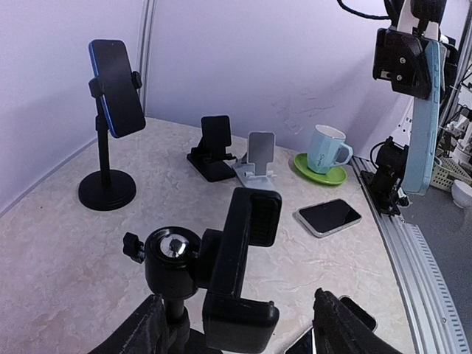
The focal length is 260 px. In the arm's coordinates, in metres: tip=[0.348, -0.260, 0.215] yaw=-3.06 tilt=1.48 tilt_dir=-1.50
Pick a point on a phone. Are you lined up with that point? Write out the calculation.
Phone: pixel (108, 54)
Going straight down, the gripper lands at: (239, 306)
Error right in the image ≈ -0.190 m
Error up in the image ≈ 0.301 m
Image right, in the arm's axes = (cos(yaw), sin(yaw)) = (cos(-3.06), sin(-3.06)) = (-0.997, -0.082)
Image up, in the arm's axes = (-sin(yaw), cos(yaw)) = (0.082, -0.997)
Move = error right * image right + error up * image up = -0.190 * (-0.997, -0.082) + 0.301 * (0.082, -0.997) = (0.214, -0.285) m
Goal = tip + move = (0.348, -0.260) + (0.214, -0.285) = (0.562, -0.545) m
Length of the move = sqrt(0.214^2 + (-0.285)^2) = 0.356 m
Lined up (within 0.02 m)? 0.356 >= 0.02, so no
